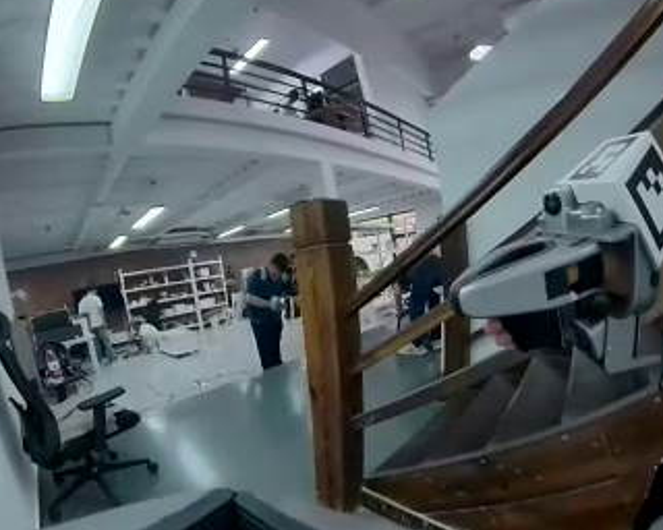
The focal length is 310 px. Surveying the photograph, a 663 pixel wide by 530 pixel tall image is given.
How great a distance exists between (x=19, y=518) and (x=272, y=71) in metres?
4.813

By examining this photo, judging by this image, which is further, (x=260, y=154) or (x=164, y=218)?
(x=164, y=218)

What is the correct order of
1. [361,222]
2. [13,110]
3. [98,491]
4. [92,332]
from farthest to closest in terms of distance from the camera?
[361,222] > [92,332] > [13,110] > [98,491]

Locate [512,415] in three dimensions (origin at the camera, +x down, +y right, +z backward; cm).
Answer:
(52.7, 73.2, -111.0)

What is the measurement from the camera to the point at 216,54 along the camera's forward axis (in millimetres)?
3207

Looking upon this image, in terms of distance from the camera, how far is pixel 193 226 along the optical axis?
514.5 cm

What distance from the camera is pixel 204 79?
3.233 meters

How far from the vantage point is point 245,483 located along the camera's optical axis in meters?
1.331

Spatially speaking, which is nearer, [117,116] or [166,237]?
[117,116]

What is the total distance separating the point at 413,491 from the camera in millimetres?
1048

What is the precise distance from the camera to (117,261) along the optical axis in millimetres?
4766

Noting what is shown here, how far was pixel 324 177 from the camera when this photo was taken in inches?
161.50

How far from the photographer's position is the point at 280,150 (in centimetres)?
350.0

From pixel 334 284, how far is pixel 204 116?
2.469m

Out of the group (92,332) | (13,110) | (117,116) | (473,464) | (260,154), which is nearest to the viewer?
(473,464)

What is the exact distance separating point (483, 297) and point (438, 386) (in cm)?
81.5

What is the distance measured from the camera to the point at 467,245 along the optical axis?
2.198 m

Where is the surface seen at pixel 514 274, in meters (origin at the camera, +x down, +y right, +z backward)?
(0.002, 0.111, -0.191)

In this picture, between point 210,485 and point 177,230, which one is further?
point 177,230

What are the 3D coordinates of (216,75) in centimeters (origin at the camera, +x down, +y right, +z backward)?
(-221.8, -114.5, -327.1)

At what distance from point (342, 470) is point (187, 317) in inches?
195.17

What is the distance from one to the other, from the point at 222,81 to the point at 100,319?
415.1cm

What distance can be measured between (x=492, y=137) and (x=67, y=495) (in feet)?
10.652
